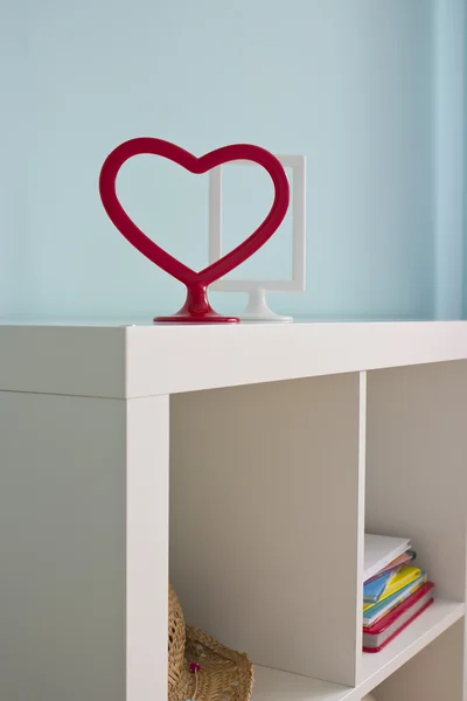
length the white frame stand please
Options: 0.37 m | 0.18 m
0.18 m

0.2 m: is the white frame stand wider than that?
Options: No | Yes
No

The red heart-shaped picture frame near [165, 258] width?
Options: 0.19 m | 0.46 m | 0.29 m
0.19 m

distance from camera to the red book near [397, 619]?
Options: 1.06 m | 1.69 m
1.69 m

